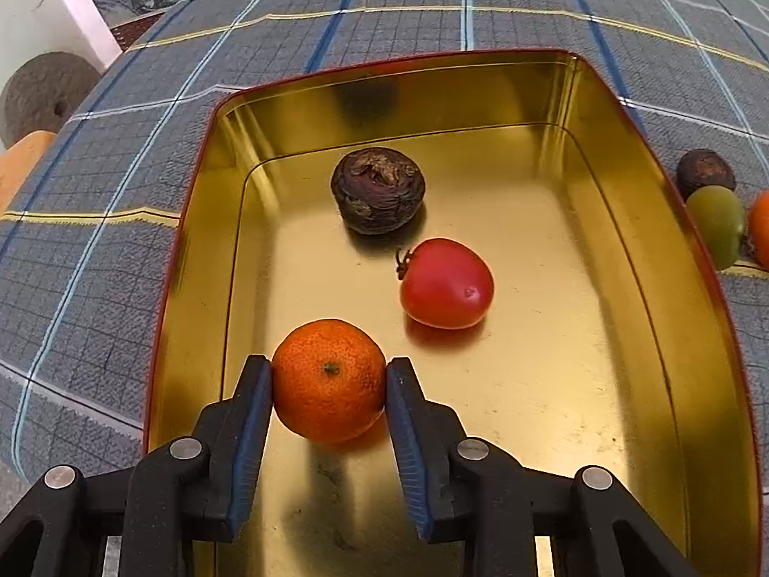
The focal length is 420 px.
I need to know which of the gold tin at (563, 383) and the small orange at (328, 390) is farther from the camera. Comparing the small orange at (328, 390) and the gold tin at (563, 383), the more distant object is the gold tin.
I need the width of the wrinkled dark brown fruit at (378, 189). The wrinkled dark brown fruit at (378, 189) is roughly 3.8 cm across.
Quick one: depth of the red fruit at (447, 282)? The red fruit at (447, 282) has a depth from the camera of 13.6 cm.
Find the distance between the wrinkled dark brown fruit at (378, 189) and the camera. The wrinkled dark brown fruit at (378, 189) lies at roughly 16.7 cm from the camera.
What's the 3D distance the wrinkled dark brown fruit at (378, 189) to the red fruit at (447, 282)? As the crow flies, the wrinkled dark brown fruit at (378, 189) to the red fruit at (447, 282) is 5.1 cm.
